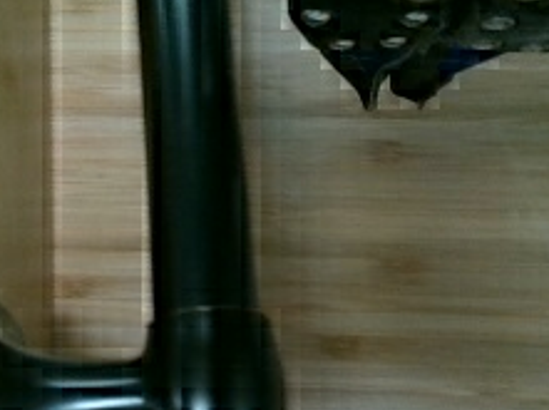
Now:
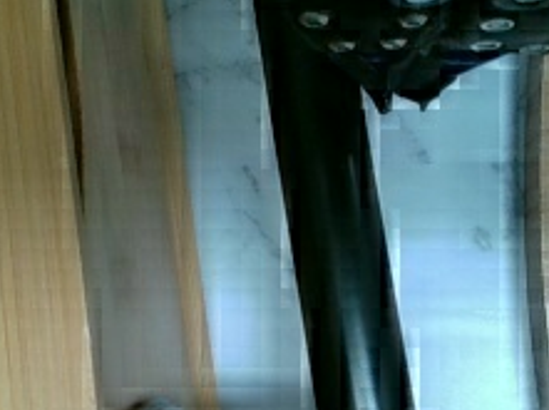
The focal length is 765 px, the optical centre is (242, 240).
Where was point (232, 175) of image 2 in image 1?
out of view
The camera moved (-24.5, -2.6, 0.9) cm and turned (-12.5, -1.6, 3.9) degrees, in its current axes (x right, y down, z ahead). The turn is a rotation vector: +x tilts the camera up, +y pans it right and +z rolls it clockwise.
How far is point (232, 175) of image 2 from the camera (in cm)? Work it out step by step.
Same point in image 1: out of view, so can't triangulate
Depth: about 23.7 cm
